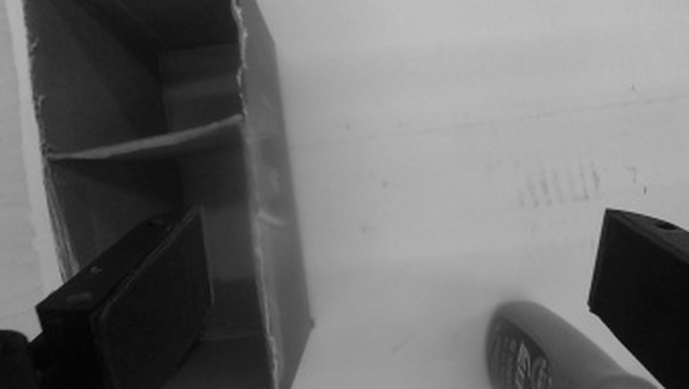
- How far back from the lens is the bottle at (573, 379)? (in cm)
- 24.5 cm
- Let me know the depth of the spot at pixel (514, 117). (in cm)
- 37.4 cm
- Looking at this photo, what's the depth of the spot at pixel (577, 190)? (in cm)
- 38.1 cm
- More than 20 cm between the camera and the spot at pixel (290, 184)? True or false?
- true
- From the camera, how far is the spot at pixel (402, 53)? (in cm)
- 37.5 cm
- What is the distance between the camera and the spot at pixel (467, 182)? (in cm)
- 37.2 cm
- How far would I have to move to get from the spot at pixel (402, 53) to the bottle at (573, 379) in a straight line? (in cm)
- 27.1 cm
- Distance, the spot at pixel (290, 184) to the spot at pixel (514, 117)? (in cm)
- 19.8 cm
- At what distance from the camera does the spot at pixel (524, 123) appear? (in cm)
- 37.5 cm
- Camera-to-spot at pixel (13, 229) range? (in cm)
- 39.4 cm
